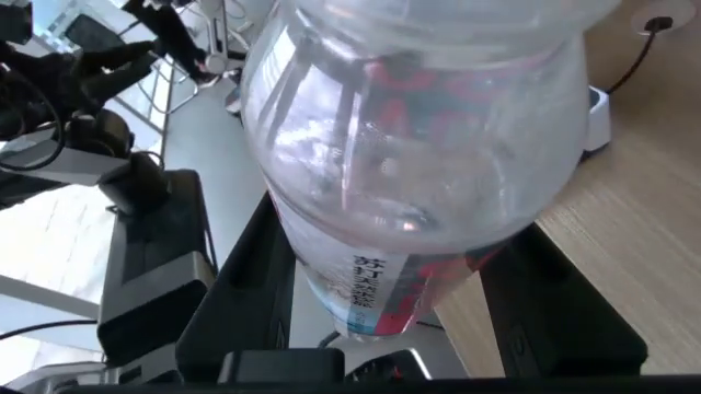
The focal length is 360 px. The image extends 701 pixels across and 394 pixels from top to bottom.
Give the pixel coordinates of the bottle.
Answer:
[417,164]

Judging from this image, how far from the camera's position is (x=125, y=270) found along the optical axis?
0.580 m

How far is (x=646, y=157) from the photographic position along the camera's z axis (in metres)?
0.353

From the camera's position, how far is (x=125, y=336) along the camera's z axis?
510mm

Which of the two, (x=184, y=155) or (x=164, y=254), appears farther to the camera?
(x=184, y=155)

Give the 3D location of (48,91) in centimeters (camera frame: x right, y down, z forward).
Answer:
(-42.7, -14.8, 50.2)

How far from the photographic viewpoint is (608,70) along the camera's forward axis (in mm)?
430

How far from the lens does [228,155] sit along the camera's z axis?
7.780ft

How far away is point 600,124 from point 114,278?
2.283ft

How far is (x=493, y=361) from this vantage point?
1.047 feet

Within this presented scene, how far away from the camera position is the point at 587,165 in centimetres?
37.7

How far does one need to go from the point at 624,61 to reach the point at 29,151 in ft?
2.707

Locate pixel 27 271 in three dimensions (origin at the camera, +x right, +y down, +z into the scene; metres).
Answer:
(-2.097, 0.502, 2.306)

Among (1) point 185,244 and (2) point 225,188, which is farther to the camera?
(2) point 225,188

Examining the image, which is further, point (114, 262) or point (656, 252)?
point (114, 262)

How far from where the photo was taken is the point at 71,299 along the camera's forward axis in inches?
100.57

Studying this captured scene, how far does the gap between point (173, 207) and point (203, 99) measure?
2793 millimetres

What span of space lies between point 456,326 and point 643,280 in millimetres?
163
